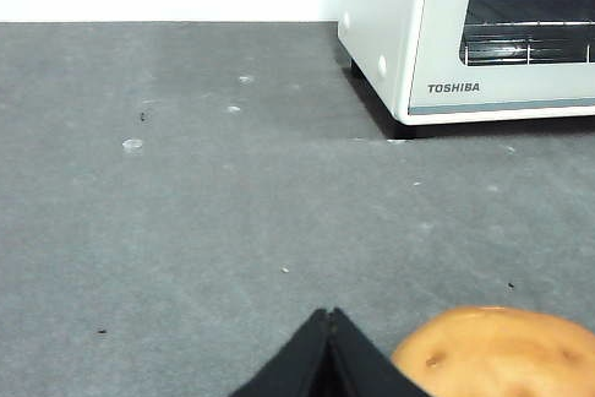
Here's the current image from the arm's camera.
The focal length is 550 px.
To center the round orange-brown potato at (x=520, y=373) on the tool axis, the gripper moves 2.5 inches right and 1.8 inches down.
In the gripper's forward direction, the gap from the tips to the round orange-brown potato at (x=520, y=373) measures 2.1 inches.
